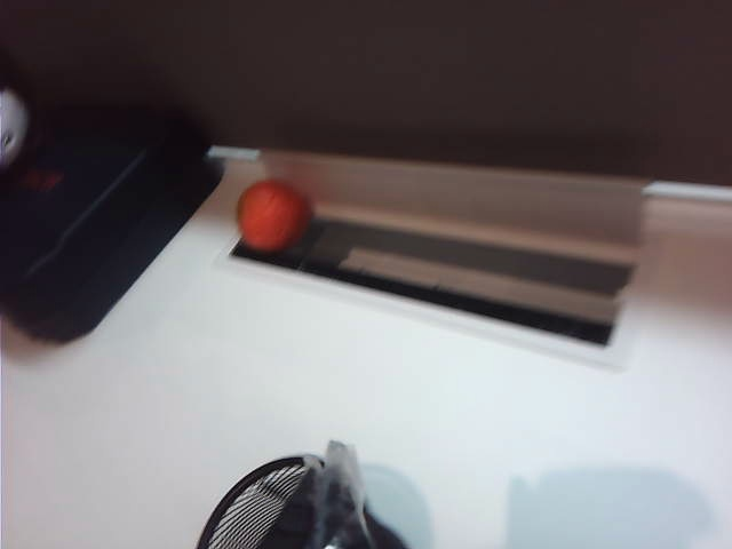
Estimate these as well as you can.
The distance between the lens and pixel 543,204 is 16.0 inches.
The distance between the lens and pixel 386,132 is 18.7 inches.
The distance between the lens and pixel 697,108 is 12.7 inches.
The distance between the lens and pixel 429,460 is 13.5 inches.
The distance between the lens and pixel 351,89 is 17.7 inches.
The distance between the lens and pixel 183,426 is 16.9 inches.
